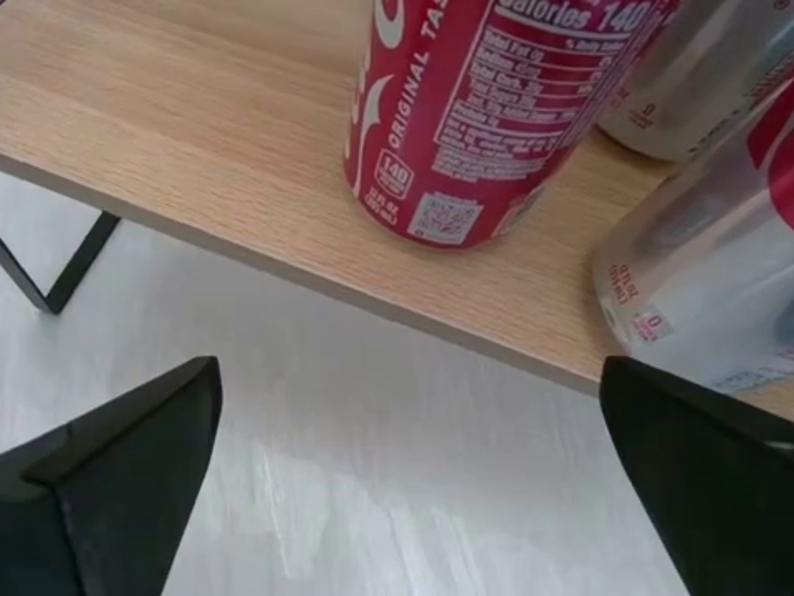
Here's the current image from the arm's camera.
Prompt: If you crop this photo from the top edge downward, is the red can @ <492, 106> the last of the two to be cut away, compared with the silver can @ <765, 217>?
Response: No.

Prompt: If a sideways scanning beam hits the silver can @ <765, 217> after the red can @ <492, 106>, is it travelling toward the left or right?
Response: Right.

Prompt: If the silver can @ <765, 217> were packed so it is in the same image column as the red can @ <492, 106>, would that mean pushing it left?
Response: Yes.

